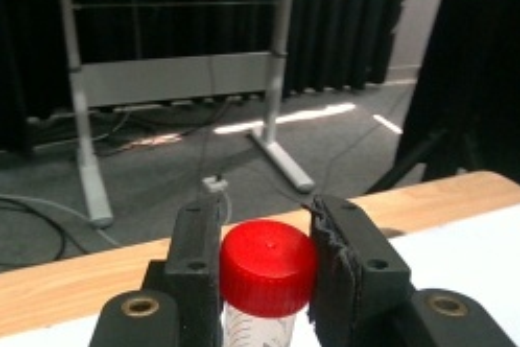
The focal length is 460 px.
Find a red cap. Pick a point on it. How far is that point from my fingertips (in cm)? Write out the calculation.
Where the fingertips would meet: pixel (262, 250), depth: about 11.4 cm
Red cap: pixel (268, 251), depth: about 8.9 cm
Forward = object depth - fingertip depth = 8.9 - 11.4 = -2.5 cm
Right of the fingertips: about -0.1 cm
Down from the fingertips: about -0.1 cm
Straight-line distance = sqrt(forward^2 + right^2 + down^2) = sqrt((-2.5)^2 + (-0.1)^2 + (-0.1)^2) = 2.5 cm
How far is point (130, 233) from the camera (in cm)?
142.7
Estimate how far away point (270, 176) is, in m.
1.737
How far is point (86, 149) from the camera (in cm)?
162.9
